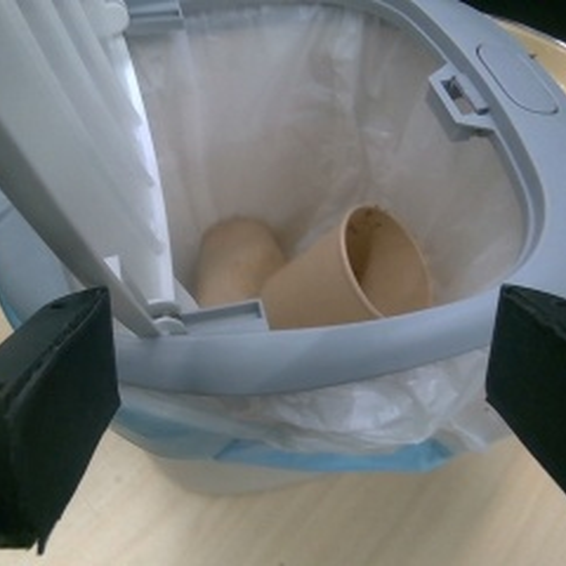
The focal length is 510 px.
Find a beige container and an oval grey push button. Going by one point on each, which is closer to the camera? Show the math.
Beige container: pixel (376, 251), depth ≈ 31.5 cm
Oval grey push button: pixel (508, 64), depth ≈ 19.4 cm
Compare the depths: 19.4 < 31.5
Closer: oval grey push button
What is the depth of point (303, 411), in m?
0.16
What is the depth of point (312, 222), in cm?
35.8
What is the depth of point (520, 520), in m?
0.34
